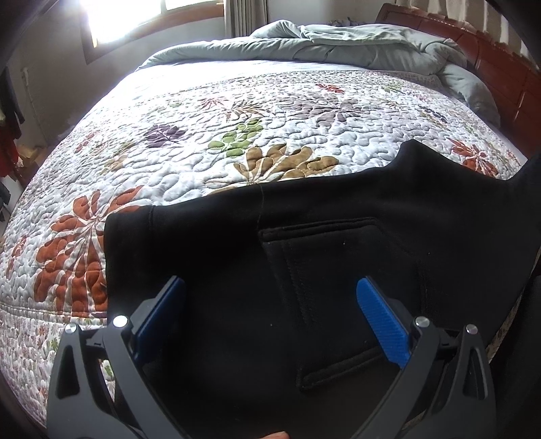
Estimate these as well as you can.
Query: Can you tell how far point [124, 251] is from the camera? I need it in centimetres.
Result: About 10.8 cm.
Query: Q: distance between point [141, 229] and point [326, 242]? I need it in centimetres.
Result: That's roughly 11.6 cm.
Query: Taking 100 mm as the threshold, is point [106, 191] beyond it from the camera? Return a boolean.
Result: True
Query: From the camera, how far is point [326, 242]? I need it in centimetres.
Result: 12.3 cm from the camera.
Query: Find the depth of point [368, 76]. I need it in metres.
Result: Roughly 0.524 m.
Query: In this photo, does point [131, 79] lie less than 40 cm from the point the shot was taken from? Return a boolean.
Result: False
